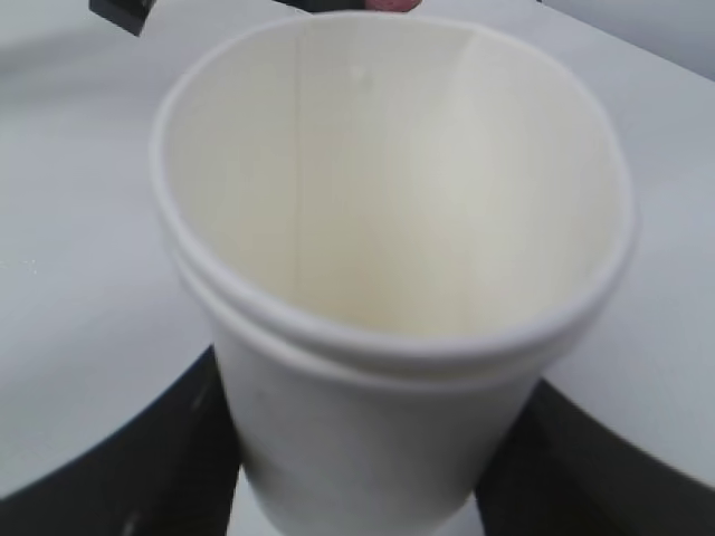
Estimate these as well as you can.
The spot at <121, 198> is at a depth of 0.30 m.
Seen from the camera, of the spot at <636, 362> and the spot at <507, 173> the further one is the spot at <636, 362>.
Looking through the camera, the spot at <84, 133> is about 0.36 m away.
